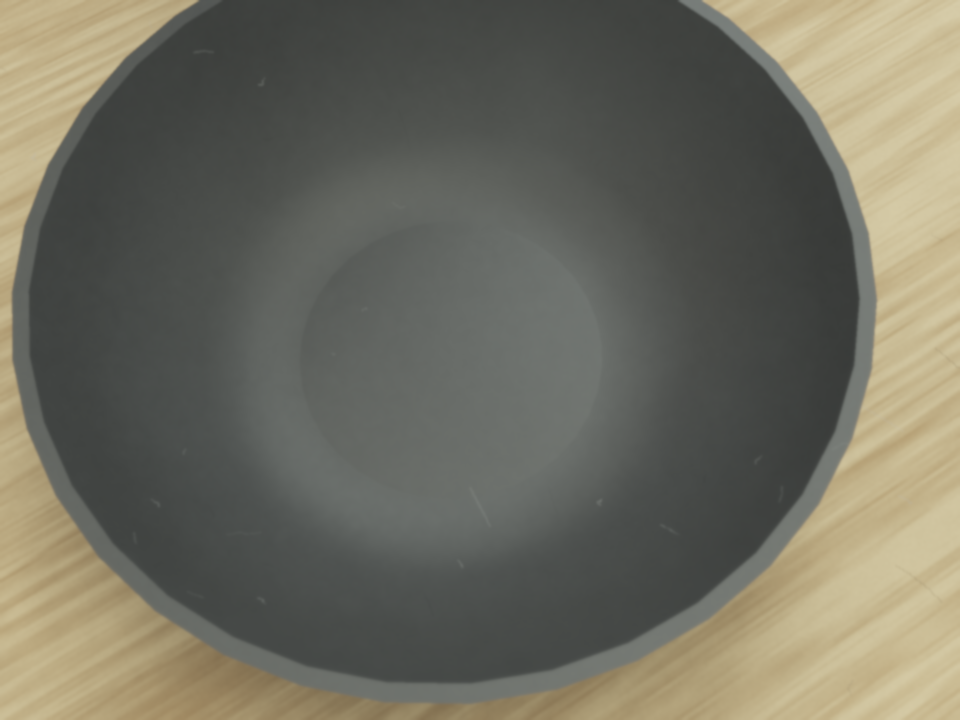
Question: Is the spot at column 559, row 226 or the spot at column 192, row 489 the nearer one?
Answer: the spot at column 192, row 489

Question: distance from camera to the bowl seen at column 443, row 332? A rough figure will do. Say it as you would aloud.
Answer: two hundred fifty-five millimetres

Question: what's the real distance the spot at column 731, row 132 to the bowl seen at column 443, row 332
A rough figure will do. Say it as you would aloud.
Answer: seventy-one millimetres

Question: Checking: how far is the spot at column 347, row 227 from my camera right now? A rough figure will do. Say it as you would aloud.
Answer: two hundred sixty-five millimetres

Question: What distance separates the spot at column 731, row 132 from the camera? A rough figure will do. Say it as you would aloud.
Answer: two hundred forty-two millimetres

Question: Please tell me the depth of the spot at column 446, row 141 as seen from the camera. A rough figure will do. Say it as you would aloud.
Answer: two hundred sixty-seven millimetres

